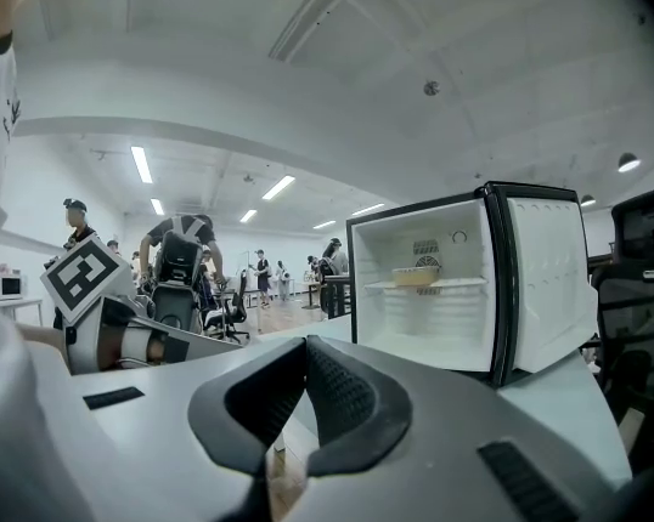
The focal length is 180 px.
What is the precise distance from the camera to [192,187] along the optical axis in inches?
123.24

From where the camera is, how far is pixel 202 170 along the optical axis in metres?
2.729

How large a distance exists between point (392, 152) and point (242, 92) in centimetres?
200.5

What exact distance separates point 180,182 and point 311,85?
318.7cm

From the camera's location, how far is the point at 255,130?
3.989 ft

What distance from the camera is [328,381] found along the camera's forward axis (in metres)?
0.087

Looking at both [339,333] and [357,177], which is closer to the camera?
[339,333]

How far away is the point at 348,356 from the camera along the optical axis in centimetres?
8.5

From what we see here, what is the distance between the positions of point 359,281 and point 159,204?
195.64 inches

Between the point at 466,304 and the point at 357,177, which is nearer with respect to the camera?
the point at 466,304

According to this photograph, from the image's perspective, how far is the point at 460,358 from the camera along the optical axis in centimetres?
41.7

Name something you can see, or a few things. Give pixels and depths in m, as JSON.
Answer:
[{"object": "container", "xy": [417, 278], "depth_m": 0.469}]

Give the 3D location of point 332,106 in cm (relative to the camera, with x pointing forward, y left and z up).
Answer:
(169.4, -10.1, 176.3)

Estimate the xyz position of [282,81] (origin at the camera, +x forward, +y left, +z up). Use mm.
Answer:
(1341, 412, 1824)

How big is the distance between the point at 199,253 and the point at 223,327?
1.621 m

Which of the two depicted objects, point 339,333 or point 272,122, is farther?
point 272,122

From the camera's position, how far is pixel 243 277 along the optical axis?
8.205 feet

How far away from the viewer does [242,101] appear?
112.4cm
